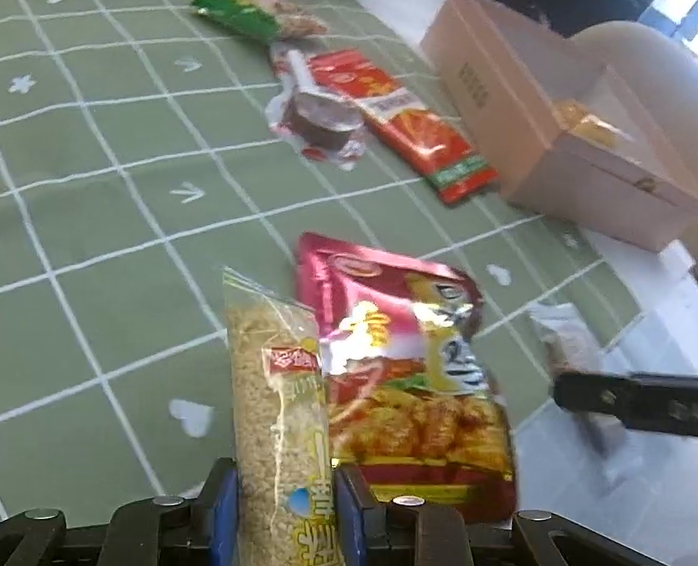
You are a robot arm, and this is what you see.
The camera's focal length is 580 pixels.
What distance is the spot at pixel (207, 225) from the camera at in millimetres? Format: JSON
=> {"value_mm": 246}
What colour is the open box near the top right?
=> Pink
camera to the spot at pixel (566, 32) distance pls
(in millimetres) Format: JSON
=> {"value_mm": 1926}
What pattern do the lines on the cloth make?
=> A grid of squares
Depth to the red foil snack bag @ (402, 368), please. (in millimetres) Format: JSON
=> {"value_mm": 228}
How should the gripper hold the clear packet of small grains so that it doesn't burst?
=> Gently, without squeezing hard
